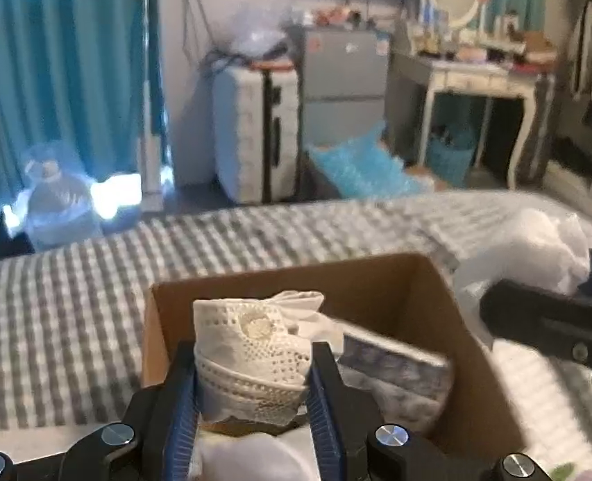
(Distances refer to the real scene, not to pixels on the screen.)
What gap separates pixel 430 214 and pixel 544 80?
1.996m

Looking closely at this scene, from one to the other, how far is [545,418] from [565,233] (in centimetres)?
30.6

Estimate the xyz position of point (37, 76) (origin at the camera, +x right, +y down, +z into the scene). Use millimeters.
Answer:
(-1163, -766, 1603)

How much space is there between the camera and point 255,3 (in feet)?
5.646

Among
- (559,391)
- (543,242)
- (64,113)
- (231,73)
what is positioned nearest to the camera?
(543,242)

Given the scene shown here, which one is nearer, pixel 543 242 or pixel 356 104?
pixel 543 242

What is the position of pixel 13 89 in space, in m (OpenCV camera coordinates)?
(-1.277, -0.708, 1.569)

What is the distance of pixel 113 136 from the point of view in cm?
187.8

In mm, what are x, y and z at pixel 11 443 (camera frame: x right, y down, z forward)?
(-230, 168, 266)

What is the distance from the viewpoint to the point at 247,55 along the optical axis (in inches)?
61.70

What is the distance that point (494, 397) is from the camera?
244 mm

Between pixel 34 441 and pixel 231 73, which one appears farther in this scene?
pixel 231 73

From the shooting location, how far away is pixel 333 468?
0.248 feet

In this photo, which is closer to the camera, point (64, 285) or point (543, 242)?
point (543, 242)

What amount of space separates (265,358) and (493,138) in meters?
2.637

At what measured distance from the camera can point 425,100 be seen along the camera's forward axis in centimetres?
183.5

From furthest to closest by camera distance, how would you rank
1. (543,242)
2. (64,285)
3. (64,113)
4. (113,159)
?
(113,159)
(64,113)
(64,285)
(543,242)

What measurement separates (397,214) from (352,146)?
3.291ft

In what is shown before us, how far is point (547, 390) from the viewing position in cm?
36.0

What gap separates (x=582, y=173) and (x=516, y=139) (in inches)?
26.00

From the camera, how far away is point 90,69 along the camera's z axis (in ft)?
5.505

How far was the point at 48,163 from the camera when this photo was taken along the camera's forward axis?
49.10 inches

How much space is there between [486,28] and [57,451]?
2591mm
